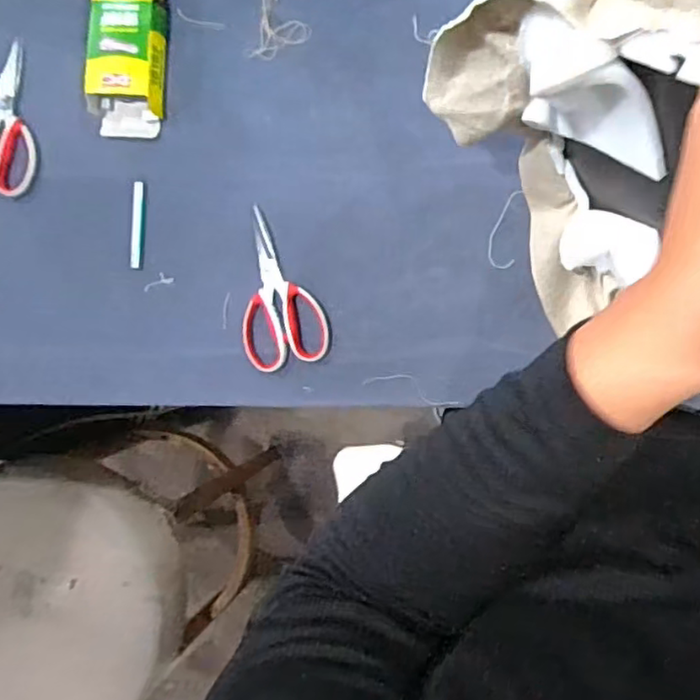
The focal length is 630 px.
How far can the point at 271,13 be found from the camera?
0.736m

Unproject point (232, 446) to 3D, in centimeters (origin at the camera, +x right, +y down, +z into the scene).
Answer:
(-26.8, 22.5, 172.7)

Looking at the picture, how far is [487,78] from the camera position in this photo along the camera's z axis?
0.495 m

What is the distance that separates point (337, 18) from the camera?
72.2cm

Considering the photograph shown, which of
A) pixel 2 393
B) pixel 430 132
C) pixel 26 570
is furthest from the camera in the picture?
pixel 26 570

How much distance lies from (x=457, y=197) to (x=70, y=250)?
1.764 ft

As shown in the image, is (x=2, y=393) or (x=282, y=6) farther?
(x=2, y=393)

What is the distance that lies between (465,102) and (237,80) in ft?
1.131

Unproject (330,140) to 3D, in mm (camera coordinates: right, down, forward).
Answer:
(-16, -258, 757)

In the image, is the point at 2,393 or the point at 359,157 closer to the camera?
the point at 359,157

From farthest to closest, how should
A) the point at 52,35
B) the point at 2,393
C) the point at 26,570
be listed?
the point at 26,570
the point at 2,393
the point at 52,35

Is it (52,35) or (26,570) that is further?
(26,570)

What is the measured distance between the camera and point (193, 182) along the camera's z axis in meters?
0.798

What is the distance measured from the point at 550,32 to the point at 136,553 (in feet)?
3.522

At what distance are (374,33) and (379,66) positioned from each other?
1.44 inches

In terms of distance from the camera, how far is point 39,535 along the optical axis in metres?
1.148

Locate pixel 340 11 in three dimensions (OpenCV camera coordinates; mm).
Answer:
(-6, -400, 719)

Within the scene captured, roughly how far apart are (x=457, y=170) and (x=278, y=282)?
24.8 centimetres

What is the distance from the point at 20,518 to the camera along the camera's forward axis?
114.1 centimetres

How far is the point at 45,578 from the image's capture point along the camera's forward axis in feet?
3.807

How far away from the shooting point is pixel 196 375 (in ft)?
2.671

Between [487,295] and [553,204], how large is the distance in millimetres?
132

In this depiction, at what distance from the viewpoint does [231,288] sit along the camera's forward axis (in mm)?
788
